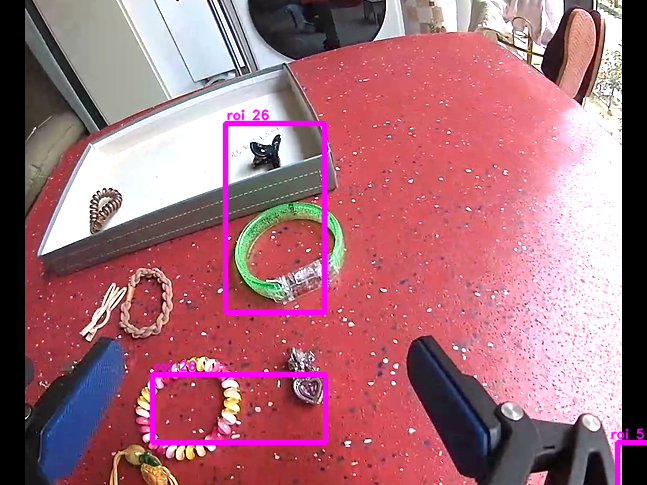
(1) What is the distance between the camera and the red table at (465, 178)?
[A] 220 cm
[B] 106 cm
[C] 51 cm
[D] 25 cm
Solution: [D] 25 cm
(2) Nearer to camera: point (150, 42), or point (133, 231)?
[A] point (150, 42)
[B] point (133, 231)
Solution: [B] point (133, 231)
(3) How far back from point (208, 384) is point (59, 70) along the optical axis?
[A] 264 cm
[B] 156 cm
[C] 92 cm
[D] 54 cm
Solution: [D] 54 cm
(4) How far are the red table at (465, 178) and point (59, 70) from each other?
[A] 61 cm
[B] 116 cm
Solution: [B] 116 cm
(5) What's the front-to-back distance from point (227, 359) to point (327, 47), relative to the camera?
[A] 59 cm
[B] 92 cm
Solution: [B] 92 cm
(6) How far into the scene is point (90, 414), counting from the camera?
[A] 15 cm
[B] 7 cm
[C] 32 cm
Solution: [B] 7 cm
